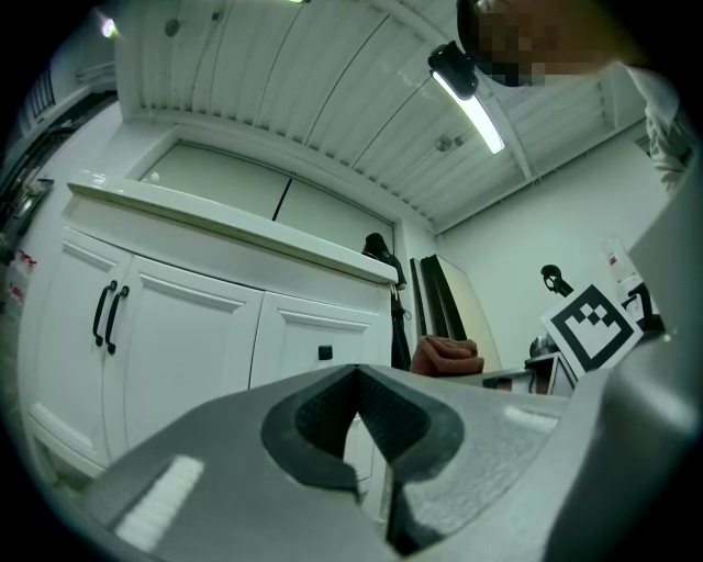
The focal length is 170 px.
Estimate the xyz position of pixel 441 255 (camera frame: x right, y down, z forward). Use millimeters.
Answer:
(1633, -488, 2809)

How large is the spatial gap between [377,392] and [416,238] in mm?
2793

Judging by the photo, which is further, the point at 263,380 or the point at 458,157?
the point at 458,157

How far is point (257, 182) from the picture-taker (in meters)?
1.671

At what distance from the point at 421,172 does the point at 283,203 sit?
6.340 ft

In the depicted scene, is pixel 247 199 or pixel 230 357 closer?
pixel 230 357

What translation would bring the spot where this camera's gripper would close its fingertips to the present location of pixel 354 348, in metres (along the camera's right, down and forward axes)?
(-0.003, 0.108, 0.272)

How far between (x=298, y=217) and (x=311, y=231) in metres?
0.226

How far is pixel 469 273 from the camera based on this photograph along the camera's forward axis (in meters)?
2.294

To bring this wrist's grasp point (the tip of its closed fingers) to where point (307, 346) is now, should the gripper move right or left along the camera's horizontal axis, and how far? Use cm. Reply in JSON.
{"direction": "left", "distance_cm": 10.2}

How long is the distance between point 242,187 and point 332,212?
116.5 cm

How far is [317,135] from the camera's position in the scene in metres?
1.703

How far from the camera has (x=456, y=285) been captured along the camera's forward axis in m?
1.882

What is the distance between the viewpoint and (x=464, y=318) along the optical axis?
1.581 m

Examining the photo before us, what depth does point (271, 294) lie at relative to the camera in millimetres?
312

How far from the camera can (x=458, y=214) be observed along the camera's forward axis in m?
2.510

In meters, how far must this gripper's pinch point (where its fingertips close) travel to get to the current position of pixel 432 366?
0.082

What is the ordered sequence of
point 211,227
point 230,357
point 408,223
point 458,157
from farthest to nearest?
point 408,223, point 458,157, point 211,227, point 230,357

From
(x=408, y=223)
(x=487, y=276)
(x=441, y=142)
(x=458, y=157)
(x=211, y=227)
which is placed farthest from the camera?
(x=408, y=223)

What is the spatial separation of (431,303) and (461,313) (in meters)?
0.390

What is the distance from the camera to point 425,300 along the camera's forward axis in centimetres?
195.4

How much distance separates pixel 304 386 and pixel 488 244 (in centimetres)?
302.7

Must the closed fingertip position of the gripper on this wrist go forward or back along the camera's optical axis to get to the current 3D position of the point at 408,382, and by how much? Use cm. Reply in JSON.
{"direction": "back", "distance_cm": 3.0}

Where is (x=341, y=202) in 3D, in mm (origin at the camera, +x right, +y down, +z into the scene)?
(-162, -1159, 2274)

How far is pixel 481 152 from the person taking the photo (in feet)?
4.948

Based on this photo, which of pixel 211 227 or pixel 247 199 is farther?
pixel 247 199

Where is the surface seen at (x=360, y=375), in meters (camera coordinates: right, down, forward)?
(0.006, 0.062, 0.099)
